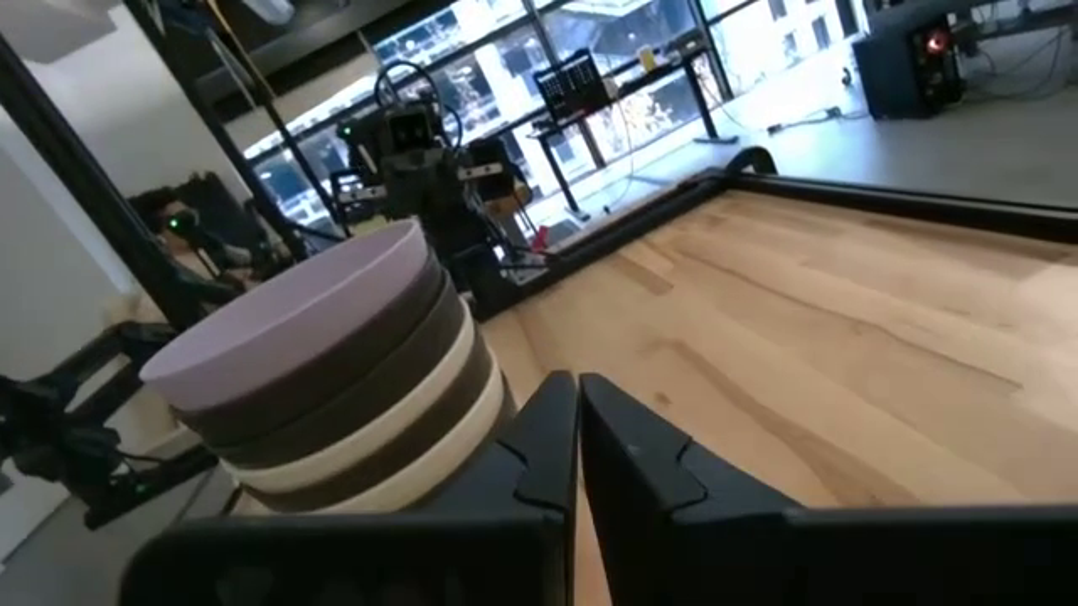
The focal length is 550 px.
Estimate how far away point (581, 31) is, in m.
4.069
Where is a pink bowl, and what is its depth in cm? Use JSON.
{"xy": [263, 335], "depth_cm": 21.6}
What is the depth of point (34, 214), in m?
3.331
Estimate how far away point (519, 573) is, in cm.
3.5
